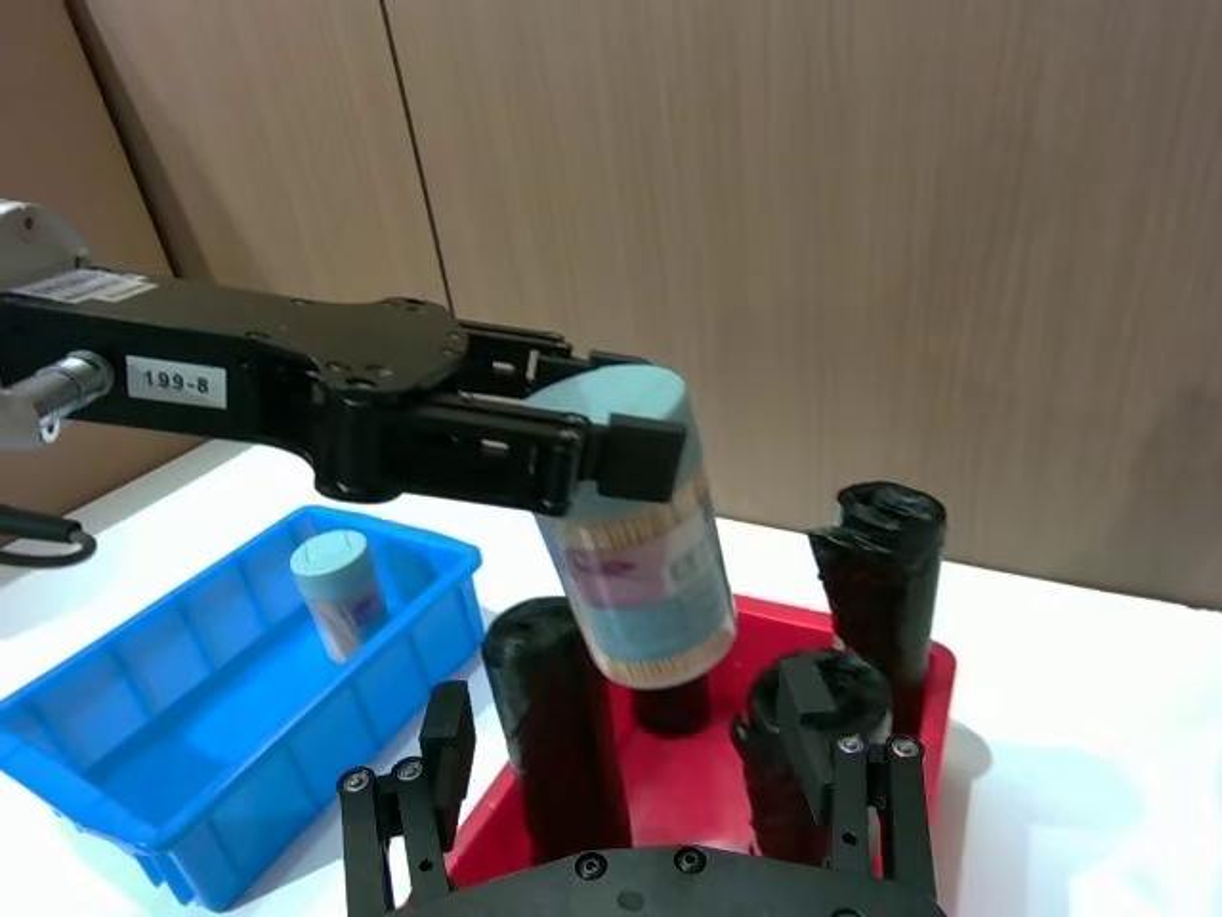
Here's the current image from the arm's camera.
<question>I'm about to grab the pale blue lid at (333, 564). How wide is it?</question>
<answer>I'd put it at 1.9 inches.</answer>
